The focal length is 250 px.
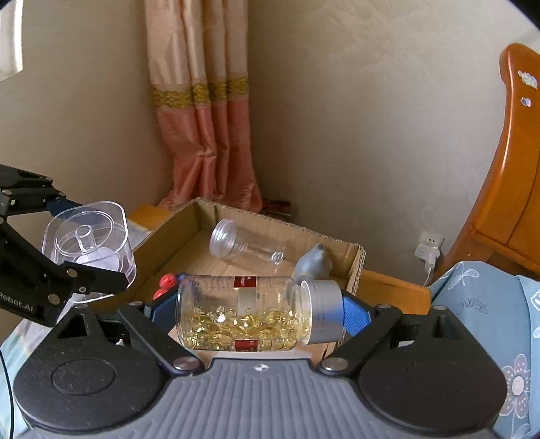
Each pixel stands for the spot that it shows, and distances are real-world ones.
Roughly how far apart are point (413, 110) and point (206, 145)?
0.58 meters

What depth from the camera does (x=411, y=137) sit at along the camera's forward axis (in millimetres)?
632

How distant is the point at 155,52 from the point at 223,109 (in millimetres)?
235

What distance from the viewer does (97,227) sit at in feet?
0.58

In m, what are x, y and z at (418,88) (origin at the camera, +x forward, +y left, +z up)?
(0.545, -0.416, 0.369)

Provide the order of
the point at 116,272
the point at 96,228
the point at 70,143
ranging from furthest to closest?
the point at 70,143
the point at 96,228
the point at 116,272

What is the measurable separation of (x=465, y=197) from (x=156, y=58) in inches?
37.21

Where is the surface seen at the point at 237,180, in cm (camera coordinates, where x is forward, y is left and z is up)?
(74.9, 9.7, 11.8)

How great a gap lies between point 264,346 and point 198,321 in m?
0.03

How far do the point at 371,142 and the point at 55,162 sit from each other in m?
0.85

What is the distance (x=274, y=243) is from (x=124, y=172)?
1.642 ft

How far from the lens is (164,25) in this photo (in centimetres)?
40.1

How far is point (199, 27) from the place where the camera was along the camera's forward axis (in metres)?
0.41

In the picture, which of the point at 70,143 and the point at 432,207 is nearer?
the point at 70,143

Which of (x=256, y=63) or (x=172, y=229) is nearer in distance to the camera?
(x=172, y=229)

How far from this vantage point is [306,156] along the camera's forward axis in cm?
84.0

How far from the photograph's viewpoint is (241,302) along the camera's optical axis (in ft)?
0.37

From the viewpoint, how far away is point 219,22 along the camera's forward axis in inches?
17.82

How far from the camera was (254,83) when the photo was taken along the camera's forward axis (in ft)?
2.55

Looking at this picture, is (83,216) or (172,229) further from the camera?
(172,229)

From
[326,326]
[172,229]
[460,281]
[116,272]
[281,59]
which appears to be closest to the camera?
[326,326]

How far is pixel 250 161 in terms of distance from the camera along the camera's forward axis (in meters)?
0.73

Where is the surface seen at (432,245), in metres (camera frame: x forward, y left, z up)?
(0.754, -0.570, -0.082)
